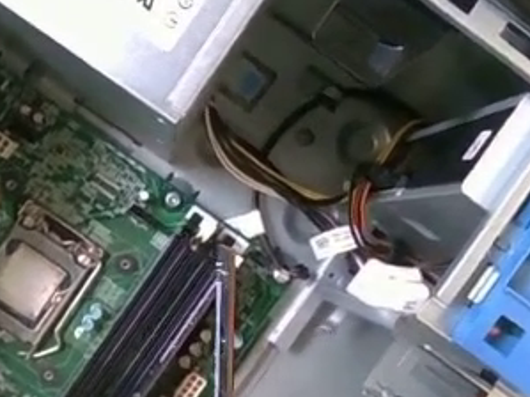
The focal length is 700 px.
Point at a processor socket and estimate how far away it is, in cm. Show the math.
Position in the image: (39, 273)
Opposite edges: (3, 328), (68, 227)
Span in pixels = √((68 − 3)² + (328 − 227)²) = 120 px
Actual span ≈ 6.6 cm
Depth = focal length × actual span / span in pixels = 700 × 6.6 / 120 = 38.5 cm
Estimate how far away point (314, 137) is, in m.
0.39
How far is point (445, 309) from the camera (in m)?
0.24
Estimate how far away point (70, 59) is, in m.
0.25
